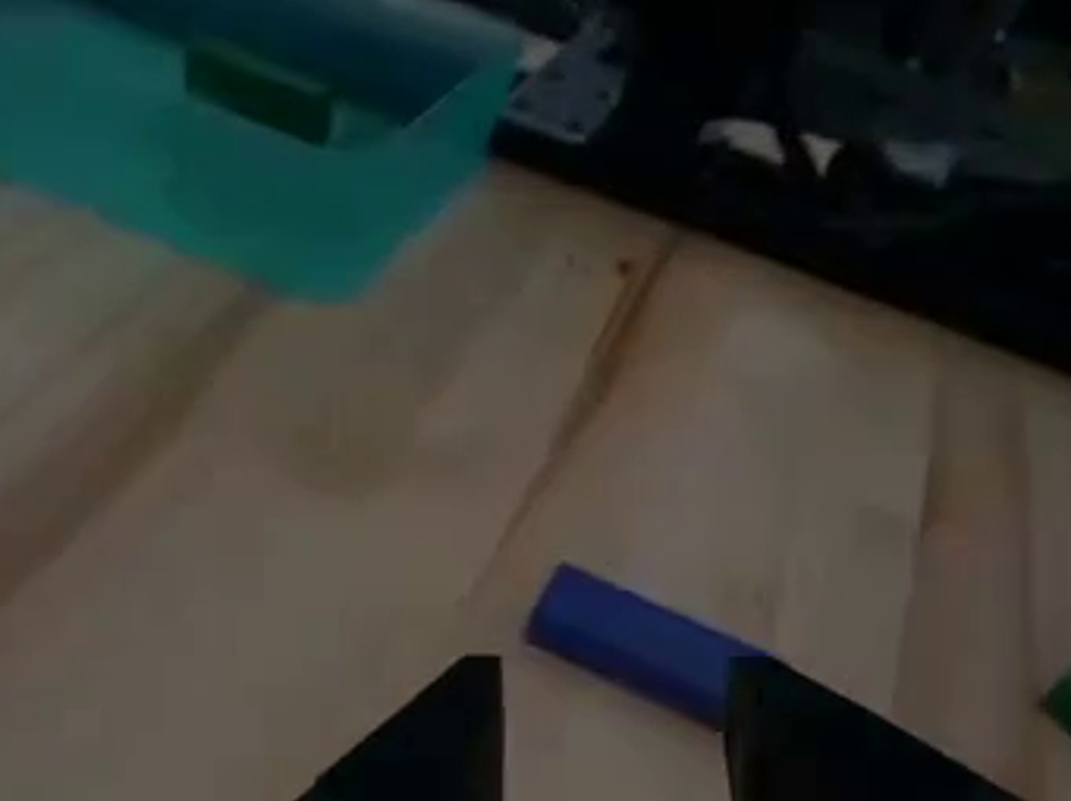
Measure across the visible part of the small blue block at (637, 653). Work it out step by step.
Real span ~ 2.6 cm
Edges: (624, 683), (659, 606)
Span in the image = sqrt((659 - 624)**2 + (683 - 606)**2) = 85 px
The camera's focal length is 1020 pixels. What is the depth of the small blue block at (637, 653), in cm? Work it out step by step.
Distance from the camera = focal length * real span / span in the image = 1020 * 2.6 / 85 = 31.2 cm
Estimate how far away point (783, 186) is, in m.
0.533
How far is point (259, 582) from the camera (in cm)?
30.3
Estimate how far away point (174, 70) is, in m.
0.508
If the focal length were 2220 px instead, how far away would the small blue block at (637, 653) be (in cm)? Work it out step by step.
Distance from the camera = focal length * real span / span in the image = 2220 * 2.6 / 85 = 67.9 cm
